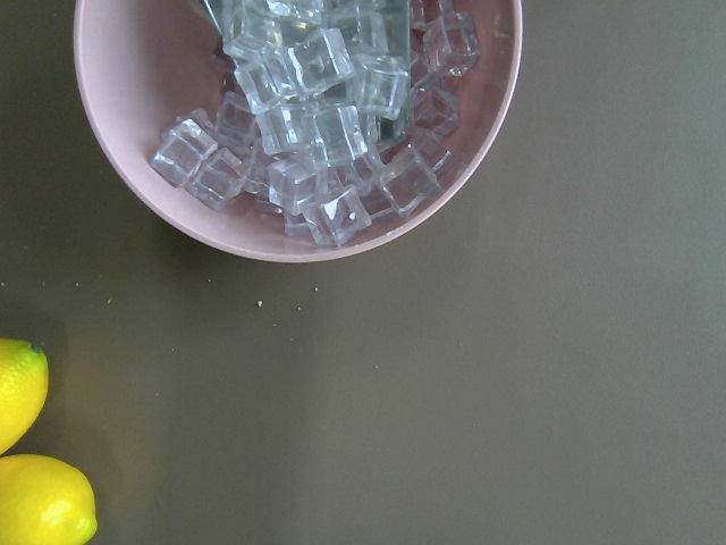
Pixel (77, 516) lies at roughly 30.5 centimetres from the camera.
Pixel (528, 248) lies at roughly 32.6 centimetres from the camera.
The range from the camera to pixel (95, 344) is 34.4 centimetres.
